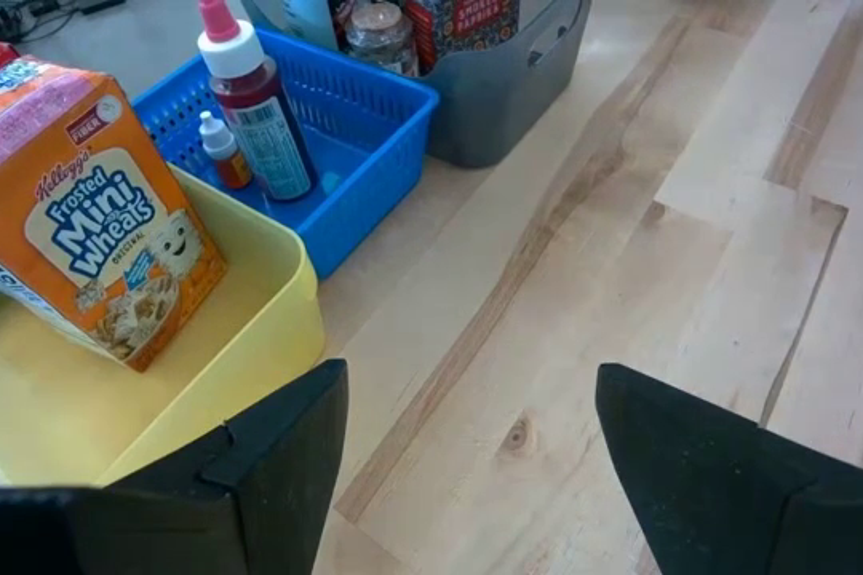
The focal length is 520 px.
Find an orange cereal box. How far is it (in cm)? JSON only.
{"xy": [79, 224], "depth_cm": 19.6}
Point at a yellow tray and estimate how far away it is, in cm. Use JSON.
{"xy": [256, 345], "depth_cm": 19.5}
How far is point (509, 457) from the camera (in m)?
0.217
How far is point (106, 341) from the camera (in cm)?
22.5
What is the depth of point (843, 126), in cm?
29.8
